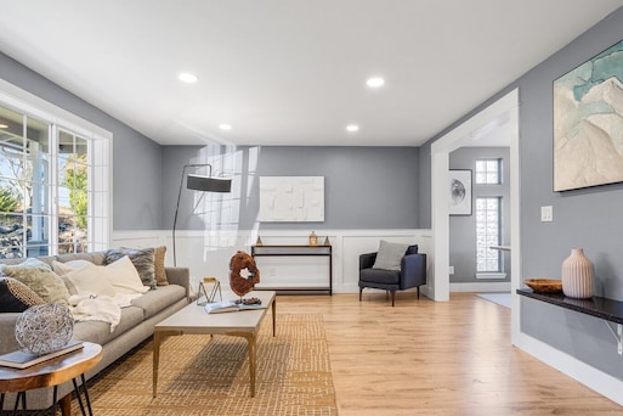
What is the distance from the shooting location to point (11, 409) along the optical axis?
6.00ft

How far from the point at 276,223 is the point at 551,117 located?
158 inches

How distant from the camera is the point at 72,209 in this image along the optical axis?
386 centimetres

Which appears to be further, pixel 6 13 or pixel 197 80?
pixel 197 80

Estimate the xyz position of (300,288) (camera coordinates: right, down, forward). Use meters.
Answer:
(-0.17, 1.30, 5.64)

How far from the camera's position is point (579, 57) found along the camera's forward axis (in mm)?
2515

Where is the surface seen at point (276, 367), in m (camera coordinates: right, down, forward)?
(-0.26, 1.20, 2.63)

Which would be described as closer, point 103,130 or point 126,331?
point 126,331

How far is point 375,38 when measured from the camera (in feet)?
8.35

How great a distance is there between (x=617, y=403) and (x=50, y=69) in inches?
189

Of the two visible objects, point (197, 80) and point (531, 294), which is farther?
point (197, 80)

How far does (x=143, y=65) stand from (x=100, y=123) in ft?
5.11

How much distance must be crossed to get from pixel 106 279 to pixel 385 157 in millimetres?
4393

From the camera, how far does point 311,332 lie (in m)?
3.53

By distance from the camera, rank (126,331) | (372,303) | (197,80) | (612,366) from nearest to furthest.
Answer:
(612,366), (126,331), (197,80), (372,303)

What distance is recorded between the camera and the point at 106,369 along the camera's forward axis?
2.67m

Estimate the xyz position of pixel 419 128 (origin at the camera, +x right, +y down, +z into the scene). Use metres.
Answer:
(1.46, -1.07, 4.85)

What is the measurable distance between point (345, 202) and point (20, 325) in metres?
4.83

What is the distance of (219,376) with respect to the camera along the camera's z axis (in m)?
2.51

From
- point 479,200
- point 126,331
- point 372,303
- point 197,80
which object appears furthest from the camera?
point 479,200

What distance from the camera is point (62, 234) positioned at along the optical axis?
368 cm

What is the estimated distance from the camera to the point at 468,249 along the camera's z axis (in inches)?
231

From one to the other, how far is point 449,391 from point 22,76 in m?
4.05
